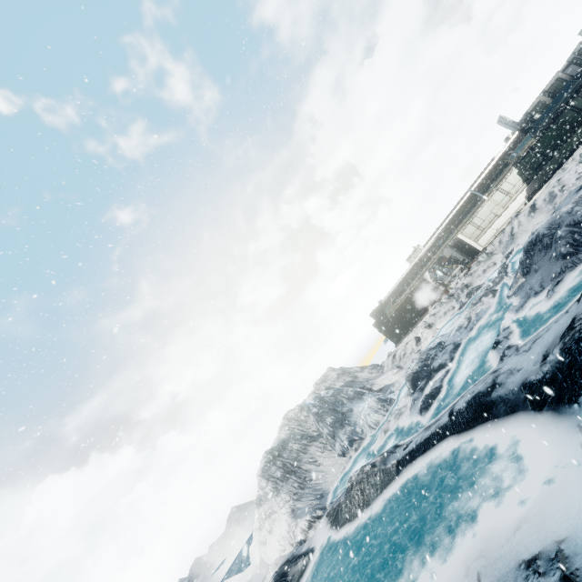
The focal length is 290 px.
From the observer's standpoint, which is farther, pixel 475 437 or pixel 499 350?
pixel 499 350

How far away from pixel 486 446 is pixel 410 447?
4767mm

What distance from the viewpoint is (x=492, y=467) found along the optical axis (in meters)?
8.71

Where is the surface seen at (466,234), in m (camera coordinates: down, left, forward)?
(-5.71, -17.58, 29.22)

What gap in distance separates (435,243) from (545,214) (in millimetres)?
11498

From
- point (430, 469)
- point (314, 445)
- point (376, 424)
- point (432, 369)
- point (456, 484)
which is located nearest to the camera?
point (456, 484)

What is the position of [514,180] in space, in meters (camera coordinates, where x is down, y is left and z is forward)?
(-10.00, -20.21, 26.34)

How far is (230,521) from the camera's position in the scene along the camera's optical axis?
4734cm

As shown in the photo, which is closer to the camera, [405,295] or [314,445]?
[314,445]

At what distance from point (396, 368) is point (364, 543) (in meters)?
18.0

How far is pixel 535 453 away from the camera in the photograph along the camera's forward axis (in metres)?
7.61

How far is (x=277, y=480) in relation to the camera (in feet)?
75.6

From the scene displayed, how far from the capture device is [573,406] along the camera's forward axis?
7.23 meters

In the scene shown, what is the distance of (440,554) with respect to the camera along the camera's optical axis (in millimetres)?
8086

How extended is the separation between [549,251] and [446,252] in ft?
53.7

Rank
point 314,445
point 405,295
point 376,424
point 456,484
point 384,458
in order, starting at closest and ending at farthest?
point 456,484, point 384,458, point 376,424, point 314,445, point 405,295

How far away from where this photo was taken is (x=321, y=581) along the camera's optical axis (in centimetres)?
1306

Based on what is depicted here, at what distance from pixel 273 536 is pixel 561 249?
80.2 feet

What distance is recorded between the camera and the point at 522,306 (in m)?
14.1

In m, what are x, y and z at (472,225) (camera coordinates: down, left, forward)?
(-6.43, -17.94, 28.78)

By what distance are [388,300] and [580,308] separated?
28.2 metres

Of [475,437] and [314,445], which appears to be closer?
[475,437]

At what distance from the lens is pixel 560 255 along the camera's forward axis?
1312cm
